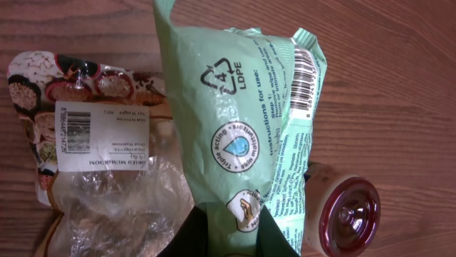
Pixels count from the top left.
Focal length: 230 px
The overall length of the barcode at (78,121) works out to 0.9 inches.
Of the barcode at (78,121) and the mint-green packet, the one sitting further away is the barcode.
